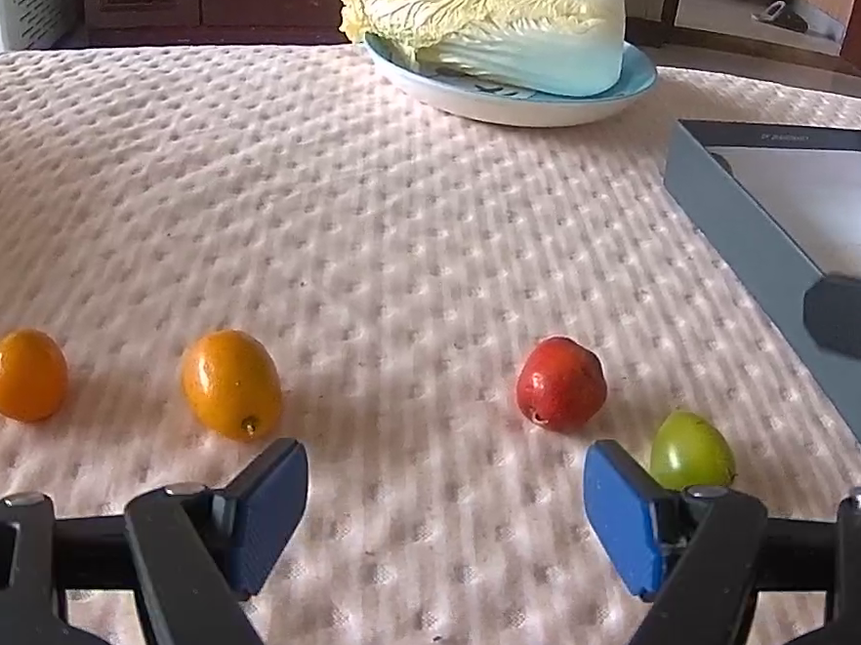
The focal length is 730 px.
Tearing strips off a print of this image starting at its bottom, which of the cabbage at (544, 31) or the red fruit at (559, 388) is torn away first? Format: JSON Answer: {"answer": "the red fruit"}
Which would be easier to squeeze onto a nearly full shelf, the cabbage at (544, 31) or the red fruit at (559, 388)? Format: JSON Answer: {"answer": "the red fruit"}
Is this statement false or true: the red fruit at (559, 388) is larger than the cabbage at (544, 31) in real life? Format: JSON Answer: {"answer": "false"}
